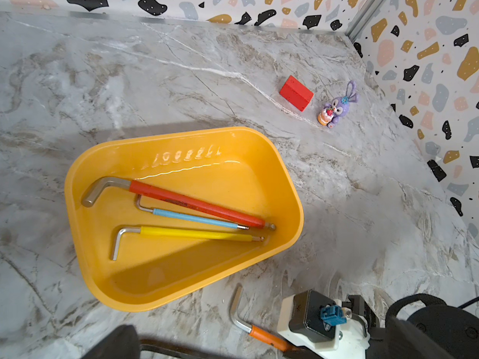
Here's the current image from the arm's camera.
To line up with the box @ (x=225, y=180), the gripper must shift left.
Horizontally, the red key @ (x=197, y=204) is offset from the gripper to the left.
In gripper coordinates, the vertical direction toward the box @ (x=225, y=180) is down.
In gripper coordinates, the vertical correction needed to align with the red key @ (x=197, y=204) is 7.6 cm down.
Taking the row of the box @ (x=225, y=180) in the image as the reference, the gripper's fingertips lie below it.
